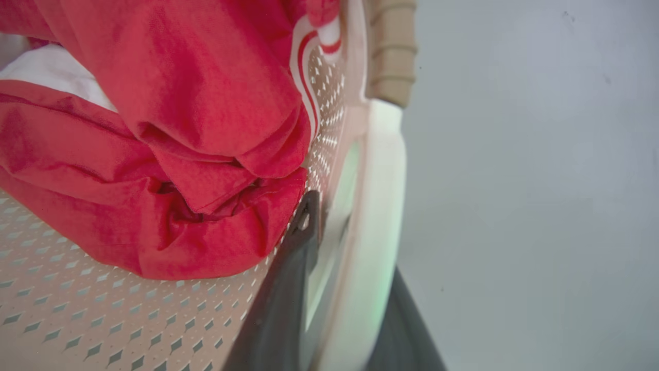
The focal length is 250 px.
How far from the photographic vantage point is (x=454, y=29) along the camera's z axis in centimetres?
33.0

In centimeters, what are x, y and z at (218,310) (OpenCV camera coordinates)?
(-7.9, 9.2, 18.2)

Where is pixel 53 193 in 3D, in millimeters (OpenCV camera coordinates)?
(-199, 8, 177)

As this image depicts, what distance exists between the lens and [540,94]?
330 millimetres

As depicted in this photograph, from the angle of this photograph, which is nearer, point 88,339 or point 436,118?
point 88,339

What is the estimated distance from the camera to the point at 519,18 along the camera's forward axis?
33.4 cm

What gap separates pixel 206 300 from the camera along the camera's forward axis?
0.611ft

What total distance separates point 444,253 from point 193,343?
265mm

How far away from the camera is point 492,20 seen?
1.090 feet

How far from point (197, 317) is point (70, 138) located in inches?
5.98

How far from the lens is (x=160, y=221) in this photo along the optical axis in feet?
0.567

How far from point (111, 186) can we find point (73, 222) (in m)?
0.047

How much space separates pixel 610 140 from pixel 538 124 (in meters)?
0.110

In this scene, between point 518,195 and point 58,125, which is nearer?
point 58,125

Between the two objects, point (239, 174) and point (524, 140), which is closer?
point (239, 174)

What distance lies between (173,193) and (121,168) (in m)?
0.037

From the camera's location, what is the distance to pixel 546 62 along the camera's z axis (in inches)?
13.08

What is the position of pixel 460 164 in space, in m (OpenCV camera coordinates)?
(0.162, -0.022, 0.311)

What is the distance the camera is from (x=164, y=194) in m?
0.178

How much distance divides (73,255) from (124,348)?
9.1cm

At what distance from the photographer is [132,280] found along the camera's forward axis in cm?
18.7
